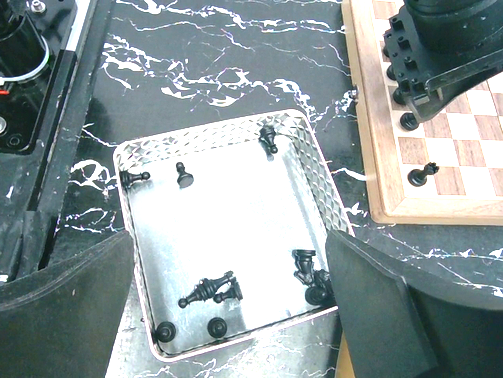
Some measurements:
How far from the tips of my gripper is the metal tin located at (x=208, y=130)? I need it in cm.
17.1 centimetres
